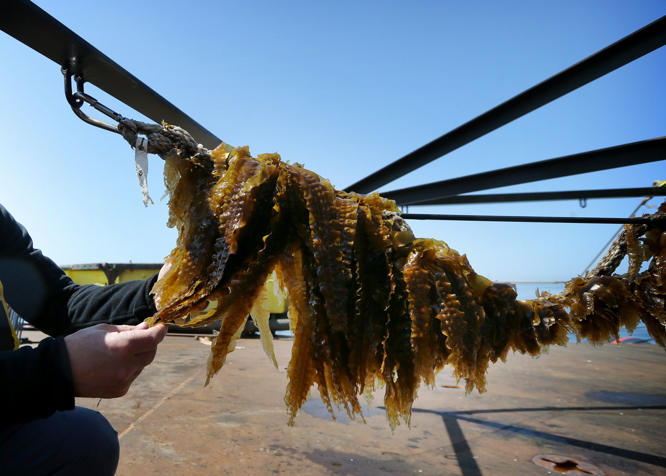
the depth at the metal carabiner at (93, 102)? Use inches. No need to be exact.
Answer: Its depth is about 21 inches.
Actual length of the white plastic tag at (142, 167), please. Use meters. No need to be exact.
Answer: 0.09 meters end to end.
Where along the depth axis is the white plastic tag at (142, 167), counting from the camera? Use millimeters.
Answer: Close to 563 millimeters.
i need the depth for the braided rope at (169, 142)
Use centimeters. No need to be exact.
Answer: 58 centimeters.
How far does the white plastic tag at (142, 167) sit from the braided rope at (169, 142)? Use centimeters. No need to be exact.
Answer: Estimated: 5 centimeters.
